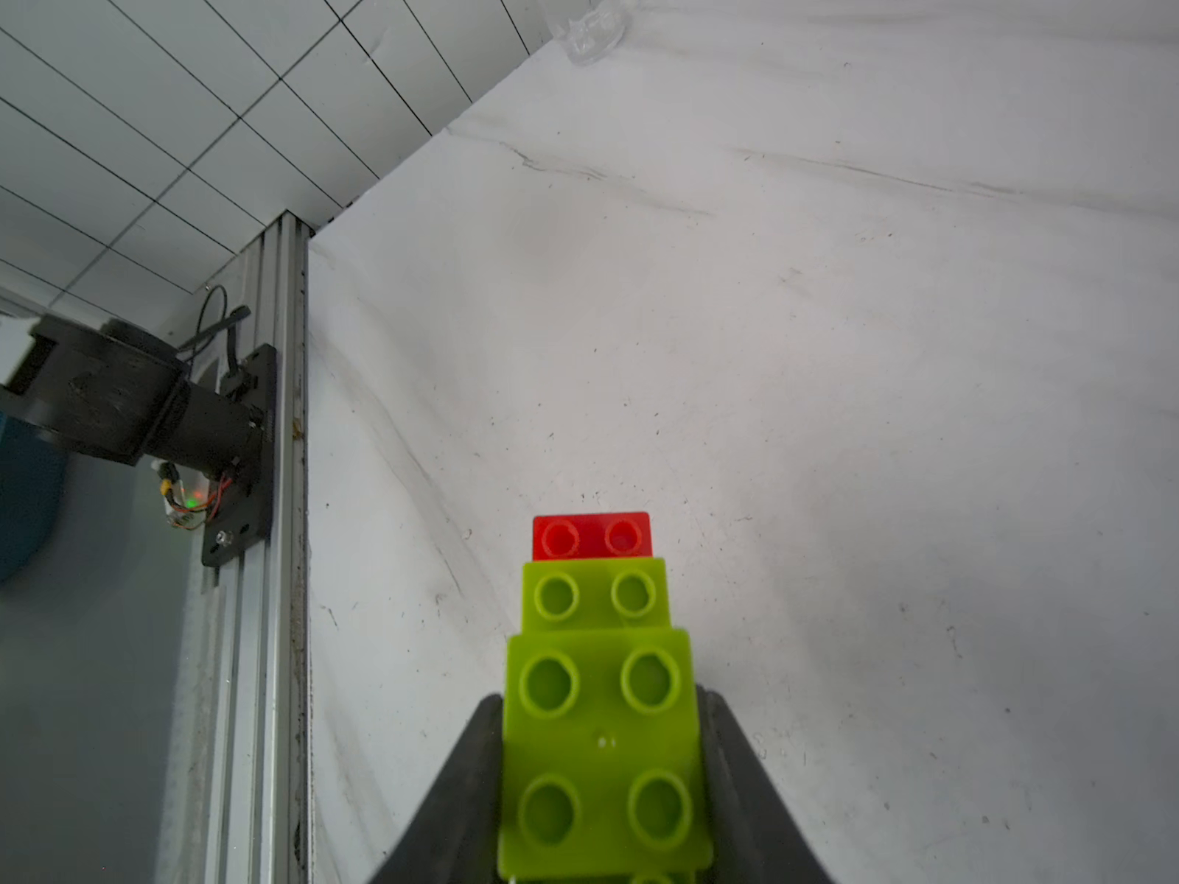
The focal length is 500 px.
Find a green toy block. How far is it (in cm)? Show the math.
Pixel: (577, 594)
Edge pixels: (522, 597), (667, 591)
Size in pixels = √((667 − 522)² + (597 − 591)²) = 145 px
Actual size ≈ 3.3 cm
Depth = focal length × actual size / size in pixels = 500 × 3.3 / 145 = 11.4 cm
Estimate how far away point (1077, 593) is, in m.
0.179
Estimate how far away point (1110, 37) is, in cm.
24.6
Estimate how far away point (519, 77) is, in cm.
47.8
